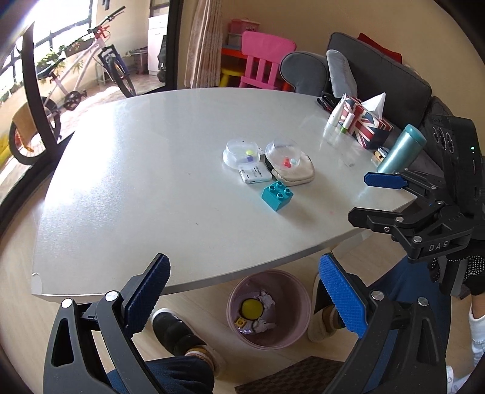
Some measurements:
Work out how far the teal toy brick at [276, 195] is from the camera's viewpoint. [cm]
25.1
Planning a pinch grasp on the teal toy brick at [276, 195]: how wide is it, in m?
0.035
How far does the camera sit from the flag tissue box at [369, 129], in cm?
40.6
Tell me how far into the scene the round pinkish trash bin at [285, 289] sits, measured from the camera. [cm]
50.7
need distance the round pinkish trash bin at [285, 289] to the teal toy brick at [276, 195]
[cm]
37.5
